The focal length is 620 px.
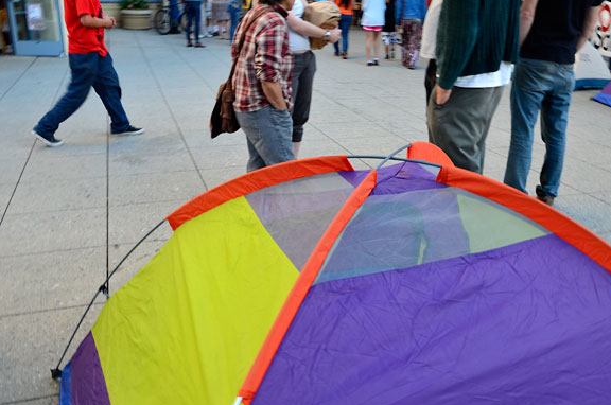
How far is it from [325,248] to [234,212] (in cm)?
57

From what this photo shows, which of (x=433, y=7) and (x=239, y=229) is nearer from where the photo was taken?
(x=239, y=229)

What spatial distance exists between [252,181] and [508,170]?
8.40ft

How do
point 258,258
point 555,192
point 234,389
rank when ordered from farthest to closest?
point 555,192
point 258,258
point 234,389

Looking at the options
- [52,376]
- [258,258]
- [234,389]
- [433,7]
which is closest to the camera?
[234,389]

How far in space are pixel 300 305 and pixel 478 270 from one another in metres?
0.56

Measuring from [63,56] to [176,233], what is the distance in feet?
37.7

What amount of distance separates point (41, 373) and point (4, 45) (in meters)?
12.1

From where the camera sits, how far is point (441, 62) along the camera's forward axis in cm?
333

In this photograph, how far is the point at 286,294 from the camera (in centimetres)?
185

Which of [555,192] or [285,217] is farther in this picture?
[555,192]

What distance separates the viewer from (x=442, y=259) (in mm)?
1937

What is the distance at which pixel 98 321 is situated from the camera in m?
2.68

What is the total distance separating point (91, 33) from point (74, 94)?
1.98 ft

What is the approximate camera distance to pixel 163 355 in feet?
6.82

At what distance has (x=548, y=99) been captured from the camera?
14.3 feet

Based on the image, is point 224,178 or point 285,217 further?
point 224,178

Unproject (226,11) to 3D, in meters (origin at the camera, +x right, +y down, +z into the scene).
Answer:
(-2.09, -5.08, 16.63)

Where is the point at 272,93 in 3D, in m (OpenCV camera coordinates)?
(-0.19, -0.62, 3.56)

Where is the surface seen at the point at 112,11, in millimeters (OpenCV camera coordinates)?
(-5770, -5743, 18903)

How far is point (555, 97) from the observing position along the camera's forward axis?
4.32 meters

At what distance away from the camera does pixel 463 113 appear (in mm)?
3508

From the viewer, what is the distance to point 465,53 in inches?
128
